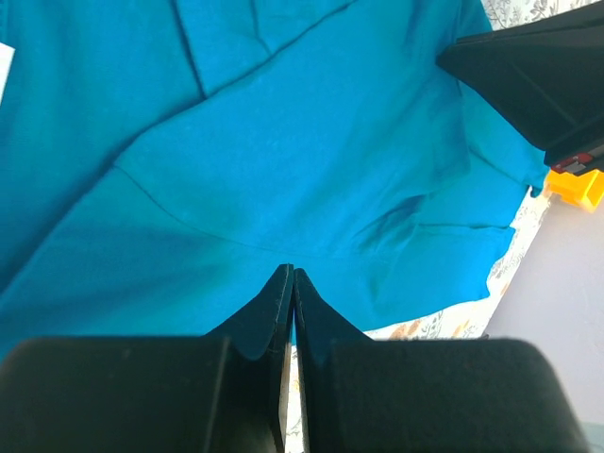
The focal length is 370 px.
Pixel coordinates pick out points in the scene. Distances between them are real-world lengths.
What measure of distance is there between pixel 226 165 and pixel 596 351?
87.0 centimetres

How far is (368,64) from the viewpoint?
0.182 meters

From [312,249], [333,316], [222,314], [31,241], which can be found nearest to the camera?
[333,316]

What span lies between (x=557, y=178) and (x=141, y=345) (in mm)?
663

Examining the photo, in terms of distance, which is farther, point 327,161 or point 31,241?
point 327,161

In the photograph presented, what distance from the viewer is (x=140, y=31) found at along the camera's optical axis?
0.112 metres

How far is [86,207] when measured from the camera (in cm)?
11.7

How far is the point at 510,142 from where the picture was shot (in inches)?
14.88

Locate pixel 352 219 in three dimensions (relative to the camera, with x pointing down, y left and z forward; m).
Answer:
(-0.006, -0.034, 0.220)

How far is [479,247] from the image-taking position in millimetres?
470

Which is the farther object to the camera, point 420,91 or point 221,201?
point 420,91

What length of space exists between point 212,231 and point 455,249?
0.329 m

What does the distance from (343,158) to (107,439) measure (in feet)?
0.601

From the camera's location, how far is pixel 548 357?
75.8 cm

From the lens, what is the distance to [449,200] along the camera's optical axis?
0.336 metres

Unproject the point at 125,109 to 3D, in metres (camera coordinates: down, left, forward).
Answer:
(-0.039, 0.054, 0.118)

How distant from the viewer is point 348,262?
0.780 feet

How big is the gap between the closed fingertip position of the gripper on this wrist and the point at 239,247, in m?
0.033

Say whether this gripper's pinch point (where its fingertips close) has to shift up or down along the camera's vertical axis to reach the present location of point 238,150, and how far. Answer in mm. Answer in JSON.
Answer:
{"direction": "up", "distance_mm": 50}

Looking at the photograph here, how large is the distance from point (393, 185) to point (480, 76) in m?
0.077

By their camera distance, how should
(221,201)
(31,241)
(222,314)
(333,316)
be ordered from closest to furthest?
(333,316)
(31,241)
(221,201)
(222,314)

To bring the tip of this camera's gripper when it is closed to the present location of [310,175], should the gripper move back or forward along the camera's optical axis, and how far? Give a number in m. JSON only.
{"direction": "forward", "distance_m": 0.036}

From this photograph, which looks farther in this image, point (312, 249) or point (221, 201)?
point (312, 249)

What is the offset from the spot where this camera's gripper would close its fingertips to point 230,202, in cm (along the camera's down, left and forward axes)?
(-3.0, 2.6, 0.7)

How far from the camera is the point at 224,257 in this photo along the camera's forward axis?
0.546ft

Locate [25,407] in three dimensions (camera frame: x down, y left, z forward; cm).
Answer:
(1.4, 2.1, 2.9)

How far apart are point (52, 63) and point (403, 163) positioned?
0.614 ft
